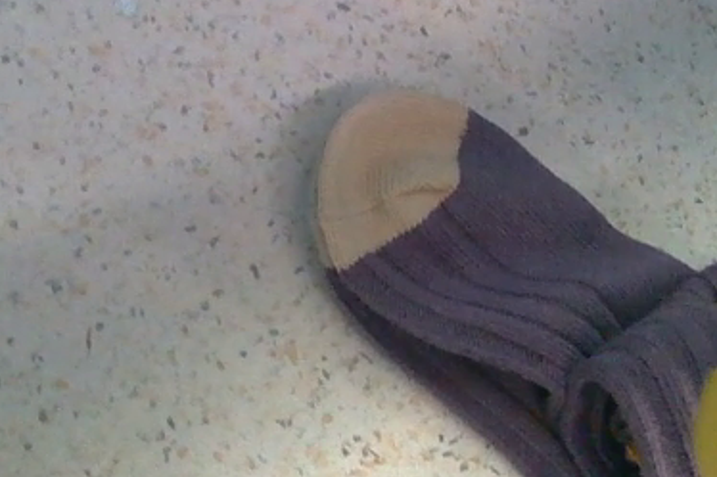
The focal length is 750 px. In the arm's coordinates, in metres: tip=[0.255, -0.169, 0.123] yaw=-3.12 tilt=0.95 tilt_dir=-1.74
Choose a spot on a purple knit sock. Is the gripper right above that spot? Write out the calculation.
Purple knit sock: pixel (568, 338)
Spot straight below the gripper: (218, 448)
Gap right in the image ≈ 0.089 m
Gap up in the image ≈ 0.027 m
Image right, in the arm's axes = (cos(yaw), sin(yaw)) = (cos(-3.12), sin(-3.12)) = (-1.000, -0.022)
Image up, in the arm's axes = (-sin(yaw), cos(yaw)) = (0.022, -1.000)
Move = gap right * image right + gap up * image up = 0.089 * (-1.000, -0.022) + 0.027 * (0.022, -1.000) = (-0.088, -0.029) m
New position = tip + move = (0.255, -0.169) + (-0.088, -0.029) = (0.167, -0.198) m
Length of the move = sqrt((-0.088)^2 + (-0.029)^2) = 0.093 m
Lined up (within 0.02 m)? 0.093 >= 0.02, so no
